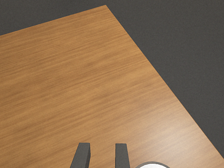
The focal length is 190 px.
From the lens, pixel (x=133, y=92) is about 0.44 m away.
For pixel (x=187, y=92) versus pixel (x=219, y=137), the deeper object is pixel (x=187, y=92).
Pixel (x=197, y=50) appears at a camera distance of 1.62 m.
